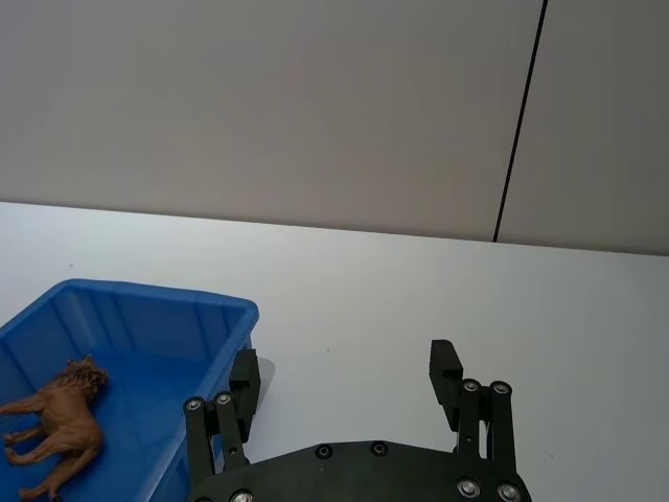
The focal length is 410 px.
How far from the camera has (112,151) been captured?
575 millimetres

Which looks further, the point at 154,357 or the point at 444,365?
the point at 154,357

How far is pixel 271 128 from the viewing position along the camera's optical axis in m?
0.511

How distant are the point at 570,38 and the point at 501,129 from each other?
4.06 inches

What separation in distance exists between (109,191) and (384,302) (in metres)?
0.453

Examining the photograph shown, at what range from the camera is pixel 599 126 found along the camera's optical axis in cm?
43.6

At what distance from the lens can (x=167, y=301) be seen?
0.330m

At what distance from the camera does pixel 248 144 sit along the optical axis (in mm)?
529

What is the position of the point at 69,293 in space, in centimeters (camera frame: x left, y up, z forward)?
(22.1, -3.5, 34.3)

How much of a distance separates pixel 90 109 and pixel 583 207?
0.641 meters

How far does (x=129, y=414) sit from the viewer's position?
31.7cm

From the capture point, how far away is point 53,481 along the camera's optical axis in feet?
0.870

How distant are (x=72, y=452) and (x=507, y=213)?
1.621 feet

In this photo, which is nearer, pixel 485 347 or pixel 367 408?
pixel 367 408

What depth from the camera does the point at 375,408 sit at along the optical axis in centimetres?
32.4

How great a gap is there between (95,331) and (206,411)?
0.275 metres

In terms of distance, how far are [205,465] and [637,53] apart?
1.647 feet

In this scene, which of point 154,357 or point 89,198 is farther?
point 89,198

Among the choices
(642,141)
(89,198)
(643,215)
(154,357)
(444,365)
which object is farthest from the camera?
(89,198)

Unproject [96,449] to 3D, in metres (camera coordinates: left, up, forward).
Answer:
(0.163, -0.136, 0.281)

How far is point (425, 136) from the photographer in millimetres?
479

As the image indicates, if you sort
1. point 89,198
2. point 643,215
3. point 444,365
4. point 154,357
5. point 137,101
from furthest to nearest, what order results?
point 89,198 > point 137,101 > point 643,215 > point 154,357 > point 444,365

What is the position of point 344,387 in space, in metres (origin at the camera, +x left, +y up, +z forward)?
(-0.010, -0.113, 0.342)
